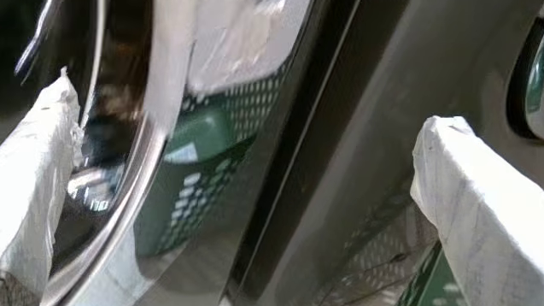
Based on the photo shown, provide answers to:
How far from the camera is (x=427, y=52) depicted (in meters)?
0.341

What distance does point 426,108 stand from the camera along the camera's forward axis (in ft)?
1.300

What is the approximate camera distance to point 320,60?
34.1 cm

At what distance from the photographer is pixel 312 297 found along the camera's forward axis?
622mm

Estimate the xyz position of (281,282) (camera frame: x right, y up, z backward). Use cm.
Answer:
(0.7, -12.9, -55.9)

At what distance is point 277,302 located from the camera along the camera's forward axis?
0.604m

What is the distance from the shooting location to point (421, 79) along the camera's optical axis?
363 millimetres

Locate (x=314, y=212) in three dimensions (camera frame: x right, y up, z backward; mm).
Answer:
(32, -47, -453)

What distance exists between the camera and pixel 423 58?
344mm

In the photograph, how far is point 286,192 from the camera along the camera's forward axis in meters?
0.438

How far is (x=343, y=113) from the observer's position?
0.368 m

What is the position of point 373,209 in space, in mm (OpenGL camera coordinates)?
(87, -50, -506)
